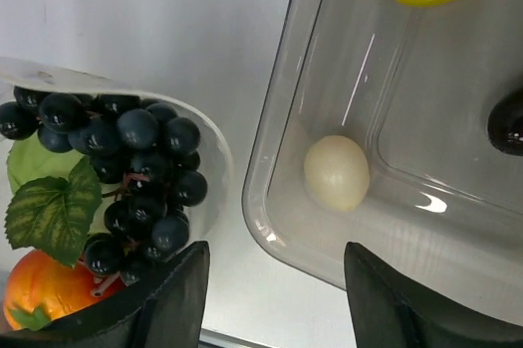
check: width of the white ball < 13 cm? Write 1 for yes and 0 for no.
1

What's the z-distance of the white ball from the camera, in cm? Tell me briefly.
I'd estimate 28.4 cm.

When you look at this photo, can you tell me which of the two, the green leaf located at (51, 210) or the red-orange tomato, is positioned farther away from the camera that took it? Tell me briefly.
the red-orange tomato

